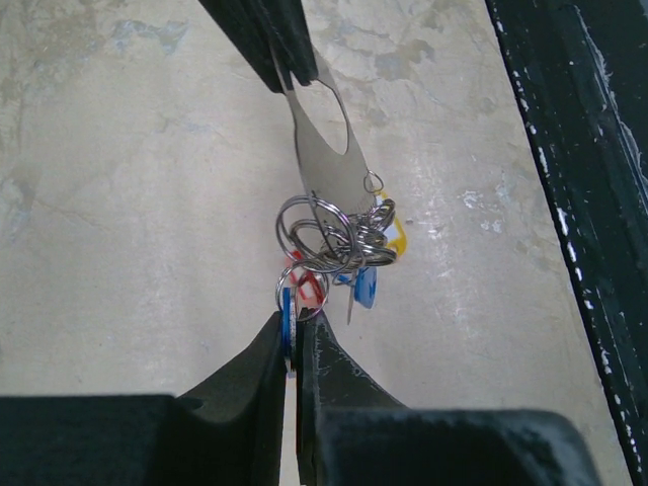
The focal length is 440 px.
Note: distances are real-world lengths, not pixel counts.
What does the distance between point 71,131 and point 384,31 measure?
0.24m

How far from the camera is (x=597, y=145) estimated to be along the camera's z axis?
1.002 ft

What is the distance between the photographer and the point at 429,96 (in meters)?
0.32

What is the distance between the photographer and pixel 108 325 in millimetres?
269

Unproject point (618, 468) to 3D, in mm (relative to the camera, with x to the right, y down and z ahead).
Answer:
(173, 132, 251)

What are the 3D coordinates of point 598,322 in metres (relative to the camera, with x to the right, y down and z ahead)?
(0.174, 0.050, 0.272)

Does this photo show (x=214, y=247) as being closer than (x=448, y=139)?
Yes

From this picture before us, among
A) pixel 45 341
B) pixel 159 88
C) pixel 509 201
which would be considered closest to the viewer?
pixel 45 341

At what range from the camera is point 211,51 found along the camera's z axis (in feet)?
1.07

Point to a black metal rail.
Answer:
(616,203)

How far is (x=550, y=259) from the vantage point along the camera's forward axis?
0.28 meters

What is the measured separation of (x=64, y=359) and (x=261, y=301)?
0.12 meters

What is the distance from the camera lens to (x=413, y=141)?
308 millimetres

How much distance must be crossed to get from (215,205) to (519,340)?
215mm

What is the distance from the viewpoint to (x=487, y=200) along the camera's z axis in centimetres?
29.7

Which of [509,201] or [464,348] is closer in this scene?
[464,348]

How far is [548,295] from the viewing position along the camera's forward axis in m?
0.28

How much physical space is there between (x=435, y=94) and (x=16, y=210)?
303mm
